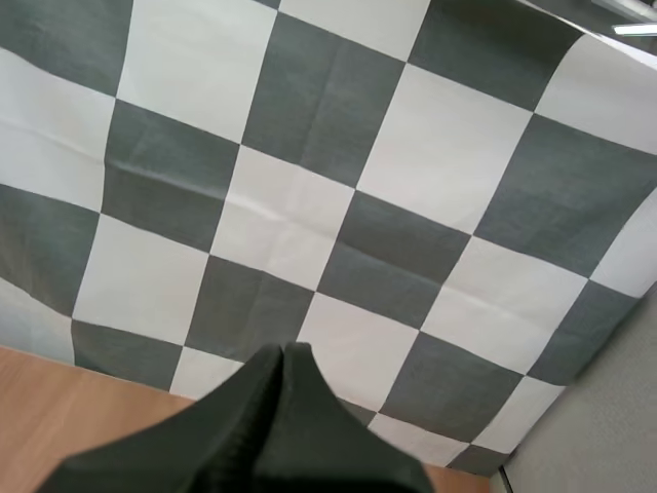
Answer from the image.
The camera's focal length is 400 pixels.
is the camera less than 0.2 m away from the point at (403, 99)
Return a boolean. false
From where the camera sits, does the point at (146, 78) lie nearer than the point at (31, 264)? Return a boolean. true
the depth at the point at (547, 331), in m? 0.508
